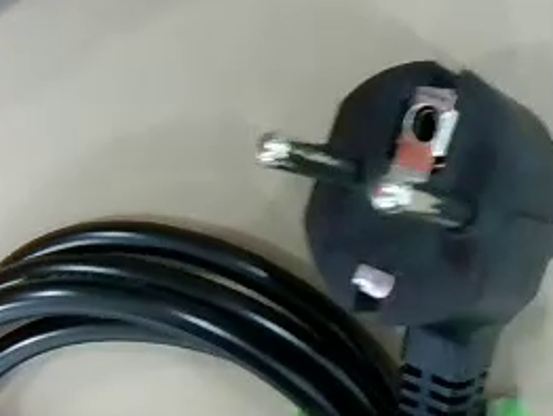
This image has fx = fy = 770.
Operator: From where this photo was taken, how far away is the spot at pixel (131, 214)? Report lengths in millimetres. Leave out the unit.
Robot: 145
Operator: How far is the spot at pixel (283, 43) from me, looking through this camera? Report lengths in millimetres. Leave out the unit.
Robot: 131
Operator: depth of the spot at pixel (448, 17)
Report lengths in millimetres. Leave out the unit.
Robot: 125
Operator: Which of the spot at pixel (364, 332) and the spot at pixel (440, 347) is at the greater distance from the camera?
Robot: spot at pixel (364, 332)
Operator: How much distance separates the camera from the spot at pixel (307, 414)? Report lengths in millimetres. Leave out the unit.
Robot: 133
